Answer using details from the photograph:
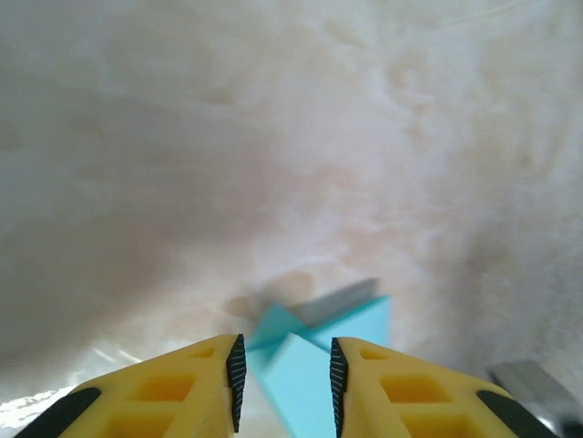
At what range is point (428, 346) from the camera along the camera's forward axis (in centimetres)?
20.9

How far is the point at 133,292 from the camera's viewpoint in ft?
0.342

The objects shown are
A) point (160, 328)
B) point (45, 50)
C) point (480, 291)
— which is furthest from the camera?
point (480, 291)

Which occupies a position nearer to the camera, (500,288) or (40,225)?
(40,225)

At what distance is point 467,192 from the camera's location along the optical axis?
0.679ft

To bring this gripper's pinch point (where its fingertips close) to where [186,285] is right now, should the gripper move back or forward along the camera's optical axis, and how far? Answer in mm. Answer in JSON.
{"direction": "forward", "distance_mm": 20}

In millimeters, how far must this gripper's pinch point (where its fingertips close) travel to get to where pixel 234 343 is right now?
17

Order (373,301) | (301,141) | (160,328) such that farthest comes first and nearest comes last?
(373,301), (301,141), (160,328)

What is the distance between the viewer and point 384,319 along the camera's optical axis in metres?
0.170

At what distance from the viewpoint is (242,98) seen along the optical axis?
115 millimetres

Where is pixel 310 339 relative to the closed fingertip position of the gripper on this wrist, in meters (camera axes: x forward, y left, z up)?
(0.048, -0.009, -0.012)

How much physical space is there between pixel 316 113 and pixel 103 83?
0.072 meters

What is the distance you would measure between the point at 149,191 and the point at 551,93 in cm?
28.8

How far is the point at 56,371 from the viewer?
0.095 meters

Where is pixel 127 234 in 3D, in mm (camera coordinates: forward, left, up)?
(101, 44, -4)

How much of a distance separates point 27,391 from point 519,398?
0.192m

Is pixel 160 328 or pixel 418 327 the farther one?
pixel 418 327

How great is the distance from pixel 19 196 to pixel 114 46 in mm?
44

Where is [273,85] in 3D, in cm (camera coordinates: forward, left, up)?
(12.1, 0.4, 4.6)

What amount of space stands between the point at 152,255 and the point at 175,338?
2.9 cm

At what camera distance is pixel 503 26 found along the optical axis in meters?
0.202

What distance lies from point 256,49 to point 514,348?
12.13 inches

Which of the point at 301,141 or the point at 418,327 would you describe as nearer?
the point at 301,141

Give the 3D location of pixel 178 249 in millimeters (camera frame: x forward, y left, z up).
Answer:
(110, 33, -8)

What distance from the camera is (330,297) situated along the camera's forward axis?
0.502ft

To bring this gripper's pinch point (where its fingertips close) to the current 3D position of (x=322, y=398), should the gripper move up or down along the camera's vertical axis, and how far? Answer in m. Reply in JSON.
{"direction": "down", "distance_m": 0.039}

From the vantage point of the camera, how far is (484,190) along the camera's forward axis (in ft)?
0.717
